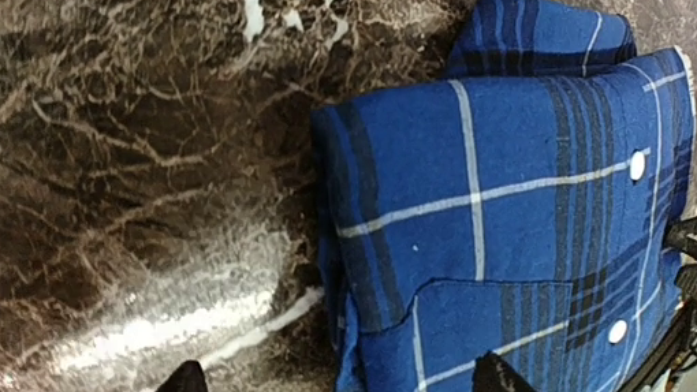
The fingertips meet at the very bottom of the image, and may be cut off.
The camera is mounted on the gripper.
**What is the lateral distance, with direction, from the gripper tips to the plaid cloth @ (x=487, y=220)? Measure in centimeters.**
About 5.0 cm right, I think.

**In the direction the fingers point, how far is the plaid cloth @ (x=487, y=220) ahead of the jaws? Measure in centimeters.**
6.4 cm.

